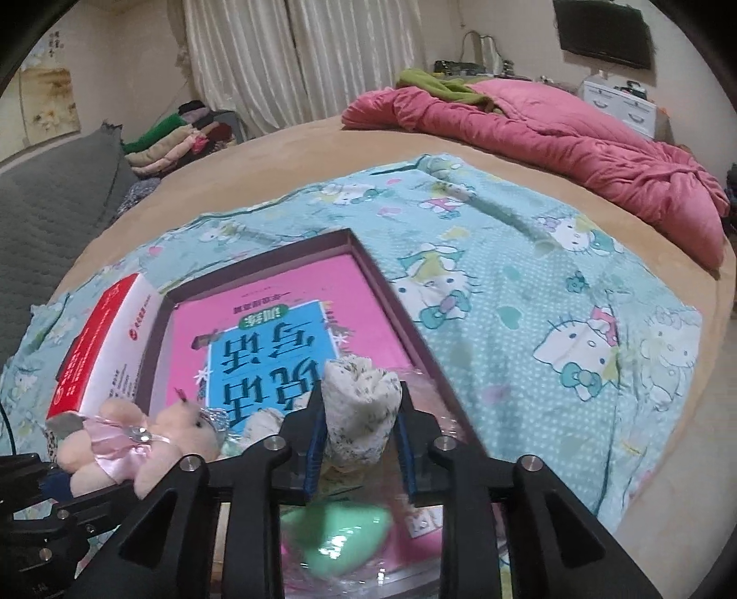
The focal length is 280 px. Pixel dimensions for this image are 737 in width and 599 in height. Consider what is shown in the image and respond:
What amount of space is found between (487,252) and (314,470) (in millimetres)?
268

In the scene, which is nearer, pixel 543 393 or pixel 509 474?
pixel 509 474

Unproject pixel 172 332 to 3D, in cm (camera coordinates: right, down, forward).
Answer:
(-20.2, 1.8, 25.2)

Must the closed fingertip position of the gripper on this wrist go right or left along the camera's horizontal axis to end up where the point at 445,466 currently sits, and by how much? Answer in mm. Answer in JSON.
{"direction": "right", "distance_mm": 22}

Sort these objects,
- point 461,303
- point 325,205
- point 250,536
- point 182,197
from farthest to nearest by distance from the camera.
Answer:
point 182,197 → point 325,205 → point 461,303 → point 250,536

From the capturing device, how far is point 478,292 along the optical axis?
9.17 inches

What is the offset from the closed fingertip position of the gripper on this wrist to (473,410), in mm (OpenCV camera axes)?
(71, 25, 40)

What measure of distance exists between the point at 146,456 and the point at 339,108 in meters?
2.96

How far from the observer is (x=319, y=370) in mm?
206

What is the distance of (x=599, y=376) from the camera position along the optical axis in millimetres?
158

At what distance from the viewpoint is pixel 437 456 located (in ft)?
0.24

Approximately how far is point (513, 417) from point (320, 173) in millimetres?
583

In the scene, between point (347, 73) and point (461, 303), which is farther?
point (347, 73)

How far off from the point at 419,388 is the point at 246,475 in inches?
4.35

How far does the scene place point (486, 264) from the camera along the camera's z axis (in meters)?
0.26

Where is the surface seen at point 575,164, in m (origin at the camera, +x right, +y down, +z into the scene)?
(0.416, -0.296, 0.383)

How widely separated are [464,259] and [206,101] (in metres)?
2.75

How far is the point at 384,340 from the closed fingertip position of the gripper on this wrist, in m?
0.09

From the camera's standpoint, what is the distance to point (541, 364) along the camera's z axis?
0.587 feet

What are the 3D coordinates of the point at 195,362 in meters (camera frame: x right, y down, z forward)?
(-0.153, 0.043, 0.226)

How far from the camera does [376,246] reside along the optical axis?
0.32 m

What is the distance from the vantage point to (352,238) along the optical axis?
290mm

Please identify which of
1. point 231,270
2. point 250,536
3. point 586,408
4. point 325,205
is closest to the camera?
point 250,536

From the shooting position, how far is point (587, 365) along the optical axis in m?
0.17

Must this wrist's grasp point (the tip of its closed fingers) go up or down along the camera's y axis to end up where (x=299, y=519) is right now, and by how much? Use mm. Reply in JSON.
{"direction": "down", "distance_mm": 55}

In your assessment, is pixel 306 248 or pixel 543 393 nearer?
pixel 543 393

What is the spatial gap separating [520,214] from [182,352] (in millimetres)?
402
